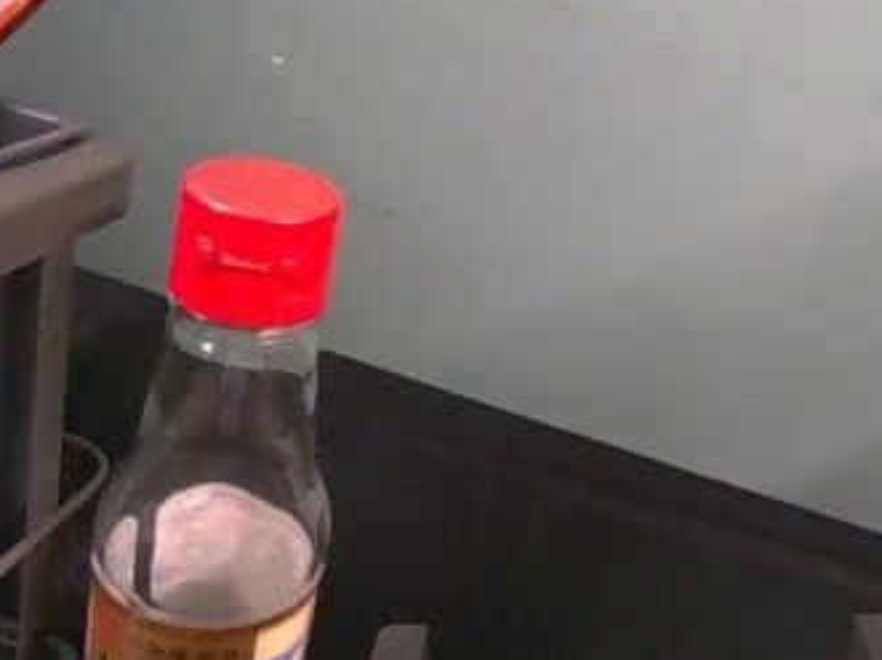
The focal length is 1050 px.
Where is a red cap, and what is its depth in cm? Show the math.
Position in the image: (259, 219)
Edges: (178, 232), (333, 254)
Span in pixels = √((333 − 178)² + (254 − 232)²) = 157 px
Actual span ≈ 2.8 cm
Distance = focal length × actual span ÷ span in pixels = 1050 × 2.8 ÷ 157 = 18.7 cm
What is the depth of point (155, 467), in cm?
21.1
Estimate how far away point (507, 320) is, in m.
0.791
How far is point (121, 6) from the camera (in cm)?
76.1
